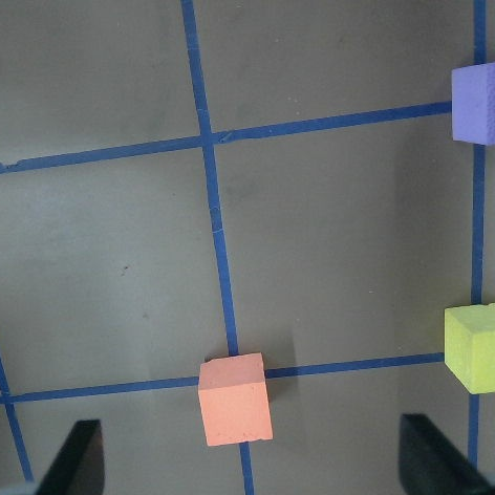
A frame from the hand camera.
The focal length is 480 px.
Along the approach direction, how far must the gripper still advance to reach the block at 232,383?
roughly 27.5 cm

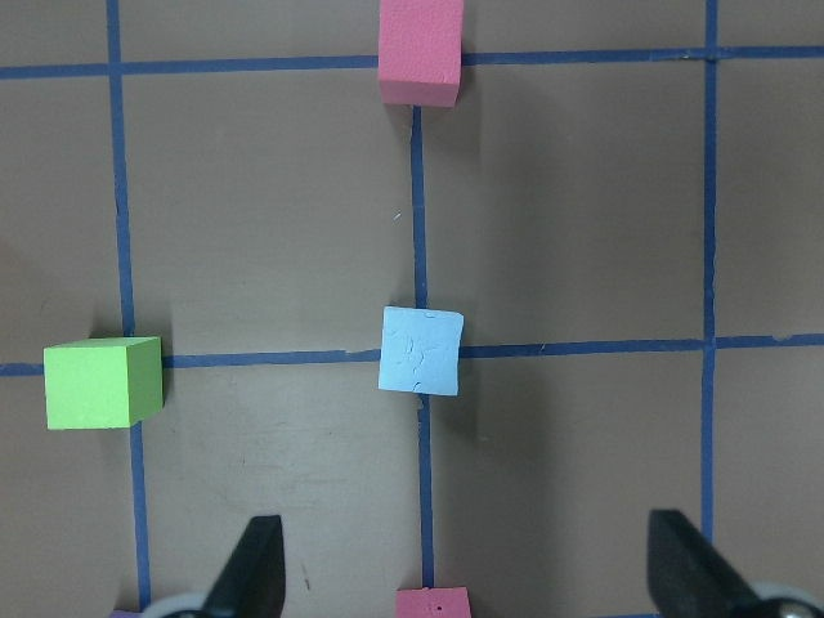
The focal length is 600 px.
Along the approach direction, how far must the gripper still advance to reach the block at 104,383?
roughly 28.9 cm

